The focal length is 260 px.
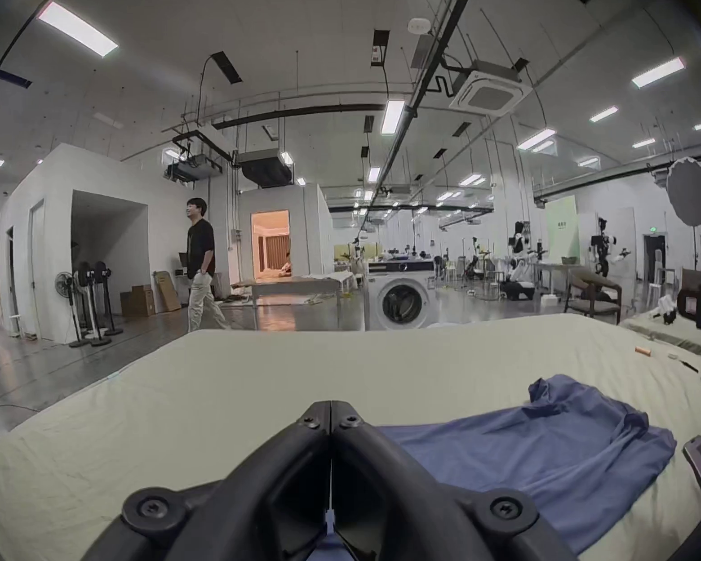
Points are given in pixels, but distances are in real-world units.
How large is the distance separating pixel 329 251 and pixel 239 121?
4.655 metres

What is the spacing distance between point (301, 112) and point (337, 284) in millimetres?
3918

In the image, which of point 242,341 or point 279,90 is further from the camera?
point 279,90

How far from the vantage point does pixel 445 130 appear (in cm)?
735.7

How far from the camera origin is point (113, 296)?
4039mm

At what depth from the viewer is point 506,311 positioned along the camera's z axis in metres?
3.647

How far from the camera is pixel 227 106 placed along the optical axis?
16.768 feet

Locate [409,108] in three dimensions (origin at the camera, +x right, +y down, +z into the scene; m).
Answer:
(1.156, -3.202, 4.009)

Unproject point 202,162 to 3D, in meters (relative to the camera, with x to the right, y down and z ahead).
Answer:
(-3.361, -2.810, 4.863)

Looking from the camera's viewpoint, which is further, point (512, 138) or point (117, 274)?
point (512, 138)

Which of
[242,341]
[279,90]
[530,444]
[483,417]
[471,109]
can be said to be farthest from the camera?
[279,90]

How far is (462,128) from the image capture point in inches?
279.37

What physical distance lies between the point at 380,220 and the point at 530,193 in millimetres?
4910

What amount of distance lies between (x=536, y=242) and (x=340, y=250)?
19.934ft

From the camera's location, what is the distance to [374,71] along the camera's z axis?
4.607 meters

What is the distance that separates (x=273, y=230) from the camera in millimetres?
7182

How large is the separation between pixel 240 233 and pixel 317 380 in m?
7.057

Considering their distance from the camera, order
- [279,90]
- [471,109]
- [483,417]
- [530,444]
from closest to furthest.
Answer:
[530,444]
[483,417]
[471,109]
[279,90]

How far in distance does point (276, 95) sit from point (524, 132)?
7374 mm

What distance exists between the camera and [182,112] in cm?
486.5

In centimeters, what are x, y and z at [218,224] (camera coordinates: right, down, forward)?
(-348.8, -154.5, 607.0)

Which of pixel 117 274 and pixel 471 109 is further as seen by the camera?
pixel 117 274

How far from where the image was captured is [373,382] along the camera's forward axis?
1.946ft
